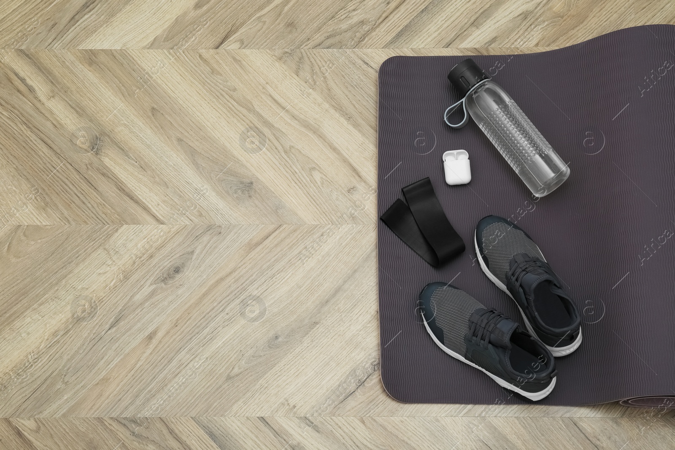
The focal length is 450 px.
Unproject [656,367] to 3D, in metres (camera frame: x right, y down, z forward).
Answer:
(0.66, 0.29, 0.92)

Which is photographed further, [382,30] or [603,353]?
[382,30]

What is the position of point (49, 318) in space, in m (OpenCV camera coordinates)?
(-0.70, 0.23, 1.08)

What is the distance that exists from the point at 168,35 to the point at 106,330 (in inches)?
30.3

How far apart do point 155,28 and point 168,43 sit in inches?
2.2

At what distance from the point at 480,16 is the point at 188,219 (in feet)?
2.99

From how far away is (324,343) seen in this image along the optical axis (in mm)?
1053

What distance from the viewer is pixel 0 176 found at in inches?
44.9

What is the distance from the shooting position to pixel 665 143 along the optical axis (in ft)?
3.22

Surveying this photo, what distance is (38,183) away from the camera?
1131 mm

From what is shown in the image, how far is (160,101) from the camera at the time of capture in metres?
1.15

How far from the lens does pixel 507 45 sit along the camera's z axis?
115cm

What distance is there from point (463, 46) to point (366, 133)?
1.13 ft

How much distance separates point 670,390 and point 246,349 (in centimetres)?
90

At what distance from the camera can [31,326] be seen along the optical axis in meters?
1.08

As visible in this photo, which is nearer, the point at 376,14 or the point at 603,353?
the point at 603,353

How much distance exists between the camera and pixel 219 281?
3.56 feet

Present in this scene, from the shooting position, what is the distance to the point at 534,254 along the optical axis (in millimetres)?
1022

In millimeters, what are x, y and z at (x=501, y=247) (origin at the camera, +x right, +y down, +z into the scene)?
(375, 51, 1020)

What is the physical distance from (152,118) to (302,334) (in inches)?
26.3
